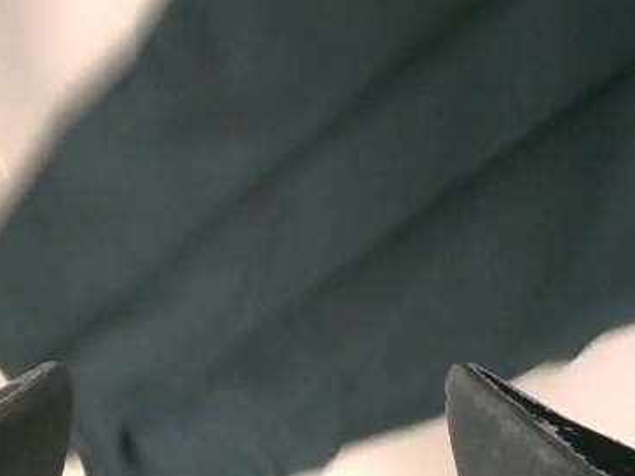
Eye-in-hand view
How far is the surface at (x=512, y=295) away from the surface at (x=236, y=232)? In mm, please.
104
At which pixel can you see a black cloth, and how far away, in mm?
(x=450, y=140), 219 millimeters
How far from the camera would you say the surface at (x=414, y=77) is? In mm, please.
217
